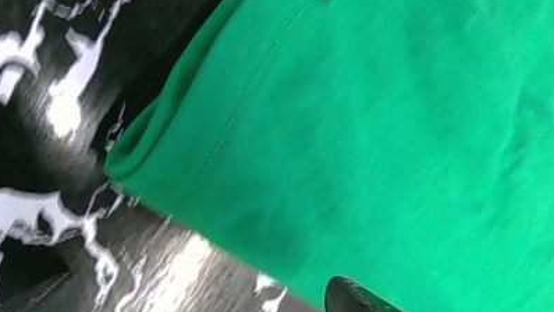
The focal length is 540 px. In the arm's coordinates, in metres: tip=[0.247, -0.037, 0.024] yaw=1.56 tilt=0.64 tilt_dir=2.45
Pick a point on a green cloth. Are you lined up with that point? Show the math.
Green cloth: pixel (405, 113)
Spot straight below the gripper: (173, 266)
Gap right in the image ≈ 0.080 m
Gap up in the image ≈ 0.042 m
Image right, in the arm's axes = (cos(yaw), sin(yaw)) = (cos(1.56), sin(1.56)) = (0.011, 1.000)
Image up, in the arm's axes = (-sin(yaw), cos(yaw)) = (-1.000, 0.011)
Move = gap right · image right + gap up · image up = 0.080 · (0.011, 1.000) + 0.042 · (-1.000, 0.011) = (-0.041, 0.080) m
New position = tip + move = (0.247, -0.037) + (-0.041, 0.080) = (0.206, 0.043) m
Distance to move = √((-0.041)² + 0.080²) = 0.090 m
Lined up (within 0.02 m)? 0.090 ≥ 0.02, so no
